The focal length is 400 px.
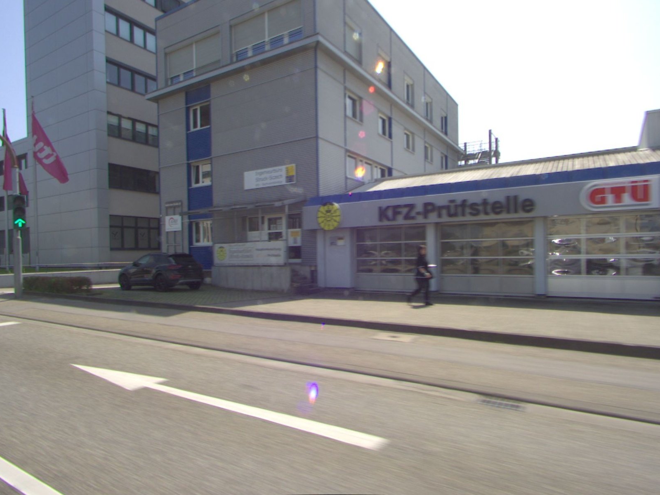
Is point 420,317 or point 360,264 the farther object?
point 360,264

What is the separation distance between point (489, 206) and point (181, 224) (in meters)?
15.6

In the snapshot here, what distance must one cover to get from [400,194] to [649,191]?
23.6ft

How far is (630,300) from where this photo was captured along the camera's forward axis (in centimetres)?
1183

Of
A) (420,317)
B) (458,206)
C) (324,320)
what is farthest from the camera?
(458,206)

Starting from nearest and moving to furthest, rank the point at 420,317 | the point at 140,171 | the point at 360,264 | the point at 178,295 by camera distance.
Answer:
the point at 420,317, the point at 178,295, the point at 360,264, the point at 140,171

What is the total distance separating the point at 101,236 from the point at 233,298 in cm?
1666

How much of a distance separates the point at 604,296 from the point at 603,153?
22.2 ft

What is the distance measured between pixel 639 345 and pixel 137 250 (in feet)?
93.7

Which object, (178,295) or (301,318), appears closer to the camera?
(301,318)

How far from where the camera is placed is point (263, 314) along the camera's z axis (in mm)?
8907

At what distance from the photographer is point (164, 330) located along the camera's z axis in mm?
8180

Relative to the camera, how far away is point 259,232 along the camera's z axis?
63.3ft

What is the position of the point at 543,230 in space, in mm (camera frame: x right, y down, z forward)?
(6694, -497, 12644)

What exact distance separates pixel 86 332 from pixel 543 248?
1254 centimetres

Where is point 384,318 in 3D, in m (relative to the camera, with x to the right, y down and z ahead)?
(1.23, 1.54, 9.14)

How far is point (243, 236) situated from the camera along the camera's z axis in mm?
19465

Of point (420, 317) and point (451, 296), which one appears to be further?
point (451, 296)

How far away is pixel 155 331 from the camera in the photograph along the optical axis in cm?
815

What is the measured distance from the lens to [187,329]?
26.5 feet

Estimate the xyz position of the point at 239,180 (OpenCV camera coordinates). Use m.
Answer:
(-4.37, -3.09, 19.52)

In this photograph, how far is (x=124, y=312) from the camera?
10.4m

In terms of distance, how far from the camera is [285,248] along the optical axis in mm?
18474
